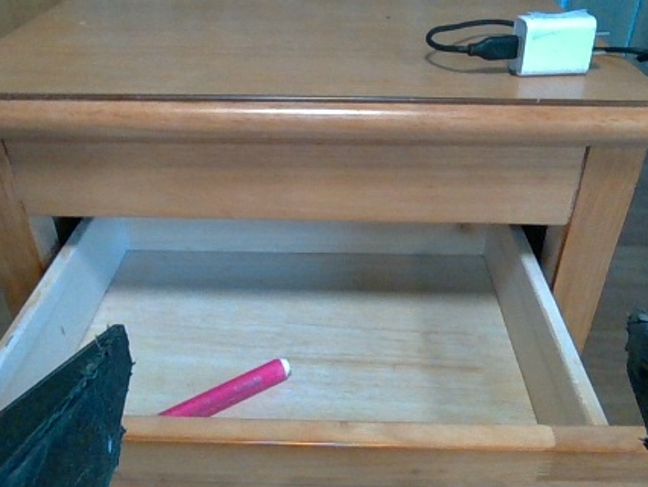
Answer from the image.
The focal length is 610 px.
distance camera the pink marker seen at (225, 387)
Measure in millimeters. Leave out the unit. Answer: 424
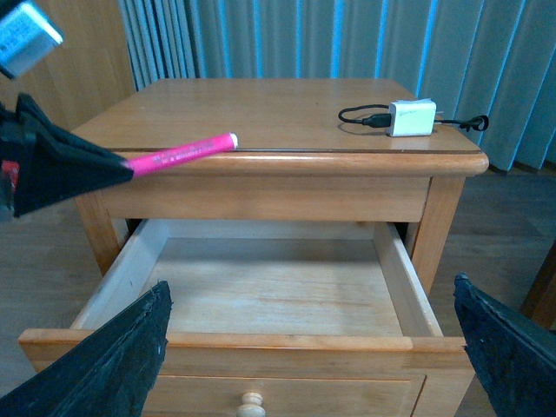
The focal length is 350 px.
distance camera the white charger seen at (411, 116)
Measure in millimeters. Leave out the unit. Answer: 391
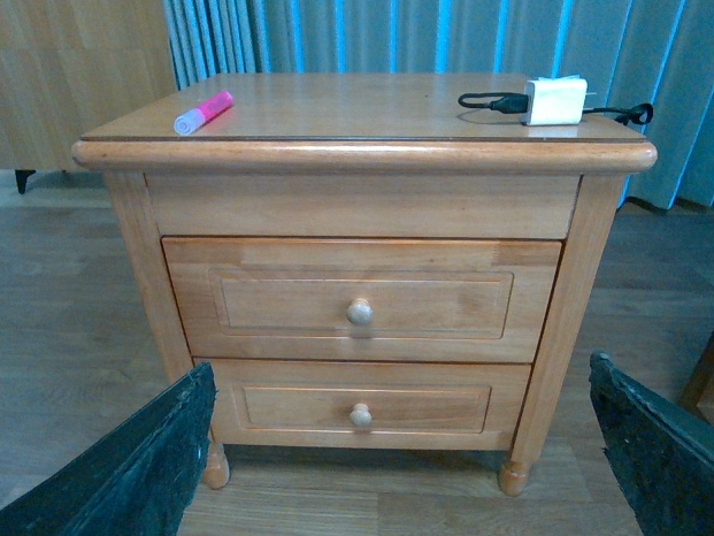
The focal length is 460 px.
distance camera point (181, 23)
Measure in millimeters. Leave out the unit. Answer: 1246
